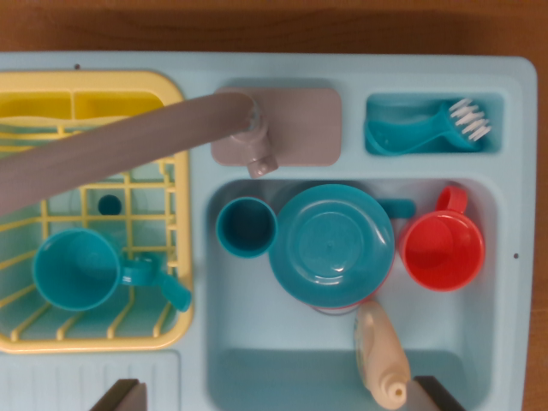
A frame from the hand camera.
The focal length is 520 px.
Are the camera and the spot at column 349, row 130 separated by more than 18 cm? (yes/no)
yes
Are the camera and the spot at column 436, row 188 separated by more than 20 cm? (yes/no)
yes
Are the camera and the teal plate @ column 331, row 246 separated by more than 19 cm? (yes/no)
yes
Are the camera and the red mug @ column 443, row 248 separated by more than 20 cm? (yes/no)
yes
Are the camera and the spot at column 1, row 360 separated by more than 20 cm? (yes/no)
yes
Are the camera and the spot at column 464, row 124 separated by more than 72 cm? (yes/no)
no
